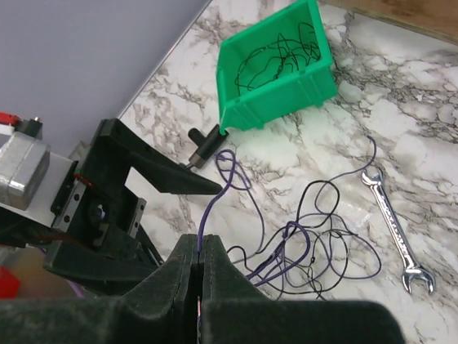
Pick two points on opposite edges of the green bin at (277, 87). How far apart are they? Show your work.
Physical size ~ 13.0 cm
Opposite edges: (253, 25), (286, 113)
Size in pixels = sqrt((286 - 253)**2 + (113 - 25)**2) = 94 px
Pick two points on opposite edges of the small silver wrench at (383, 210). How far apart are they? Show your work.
Physical size ~ 13.4 cm
Opposite edges: (363, 170), (417, 279)
Size in pixels = sqrt((417 - 363)**2 + (279 - 170)**2) = 122 px
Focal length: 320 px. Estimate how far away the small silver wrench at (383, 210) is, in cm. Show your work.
Depth = focal length * physical size / size in pixels = 320 * 13.4 / 122 = 35.1 cm
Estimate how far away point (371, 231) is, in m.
0.36
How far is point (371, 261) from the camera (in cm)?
35.5
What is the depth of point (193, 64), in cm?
61.4
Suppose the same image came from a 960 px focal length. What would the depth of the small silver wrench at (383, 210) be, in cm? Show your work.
Depth = focal length * physical size / size in pixels = 960 * 13.4 / 122 = 105.4 cm
